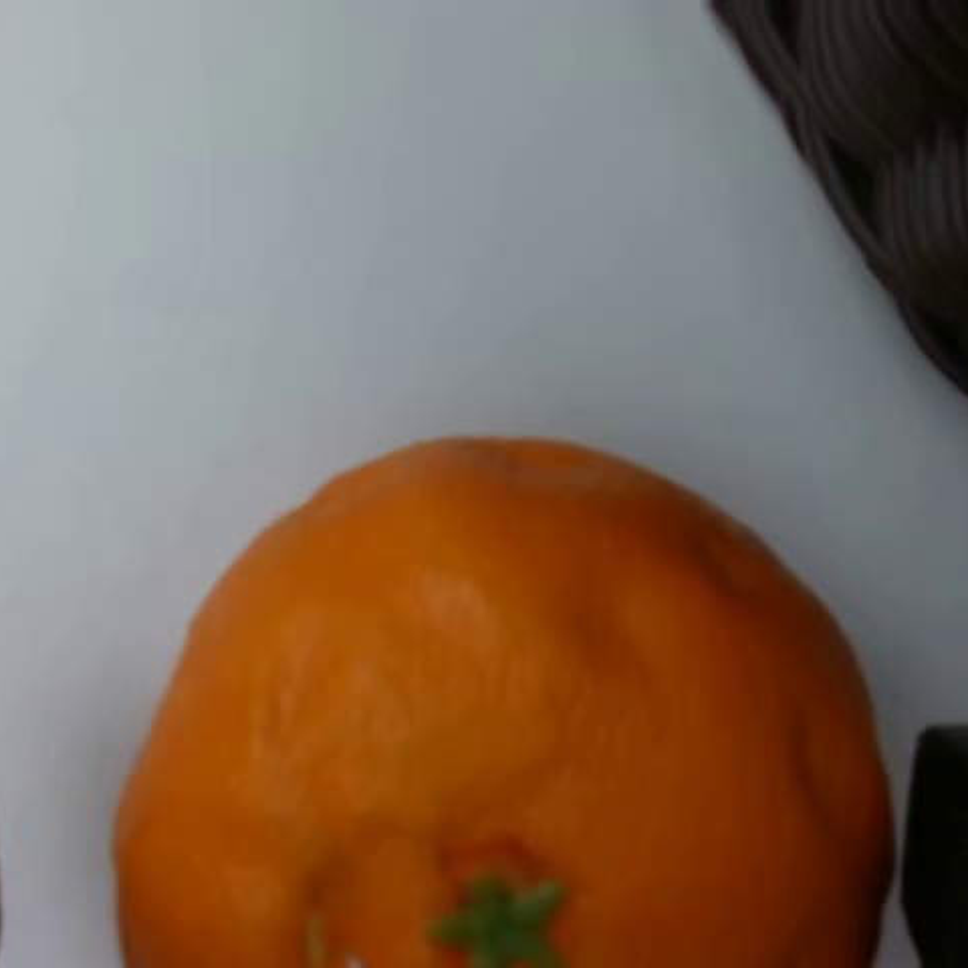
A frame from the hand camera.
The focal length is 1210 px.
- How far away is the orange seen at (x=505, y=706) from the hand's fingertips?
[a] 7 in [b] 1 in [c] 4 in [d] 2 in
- b
